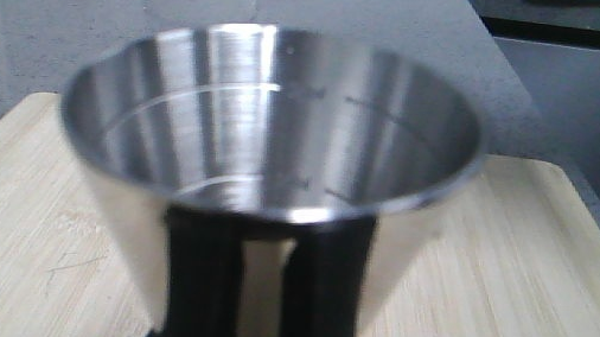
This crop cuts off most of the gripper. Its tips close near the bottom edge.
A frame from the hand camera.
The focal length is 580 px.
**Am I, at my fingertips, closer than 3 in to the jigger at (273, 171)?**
yes

